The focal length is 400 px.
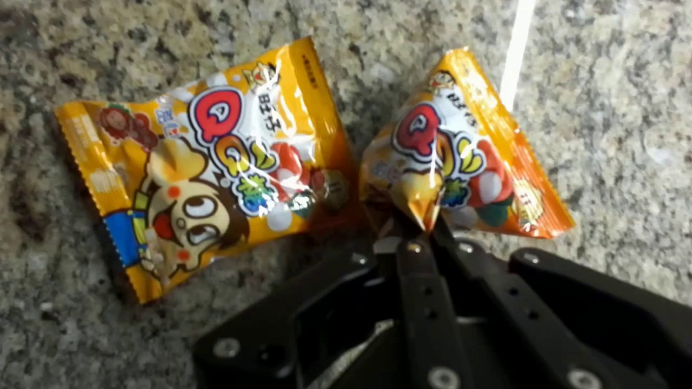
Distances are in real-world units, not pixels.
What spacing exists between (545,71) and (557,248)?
0.314 feet

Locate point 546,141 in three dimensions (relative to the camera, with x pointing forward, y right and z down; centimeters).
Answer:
(21.1, 10.5, -2.9)

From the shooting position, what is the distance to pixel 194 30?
0.600 ft

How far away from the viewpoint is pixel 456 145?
0.146 meters

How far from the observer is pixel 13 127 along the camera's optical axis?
6.90 inches

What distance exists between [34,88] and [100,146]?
0.147 feet

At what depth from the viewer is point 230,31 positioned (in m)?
0.185

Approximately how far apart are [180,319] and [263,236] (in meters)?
0.061

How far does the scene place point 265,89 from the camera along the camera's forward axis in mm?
176

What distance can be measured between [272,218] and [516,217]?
0.101 meters

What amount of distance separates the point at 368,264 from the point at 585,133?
0.162 meters

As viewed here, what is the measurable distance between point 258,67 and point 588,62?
17.2 centimetres

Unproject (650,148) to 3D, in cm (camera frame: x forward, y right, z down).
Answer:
(22.0, 16.8, -2.6)

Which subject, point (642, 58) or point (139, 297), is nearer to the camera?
point (139, 297)

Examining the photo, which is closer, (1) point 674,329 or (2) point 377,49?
(1) point 674,329

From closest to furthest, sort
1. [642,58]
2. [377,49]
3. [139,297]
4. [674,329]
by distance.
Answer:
[674,329] < [139,297] < [377,49] < [642,58]

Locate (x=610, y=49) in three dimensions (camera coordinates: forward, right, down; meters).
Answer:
(0.212, 0.140, -0.078)

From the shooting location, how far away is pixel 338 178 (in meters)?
0.185

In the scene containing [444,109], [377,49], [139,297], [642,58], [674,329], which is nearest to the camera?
[674,329]

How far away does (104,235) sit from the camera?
7.23 inches

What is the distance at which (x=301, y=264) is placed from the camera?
7.80 inches

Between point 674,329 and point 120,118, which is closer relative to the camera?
point 674,329

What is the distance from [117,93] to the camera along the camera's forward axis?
0.591 ft
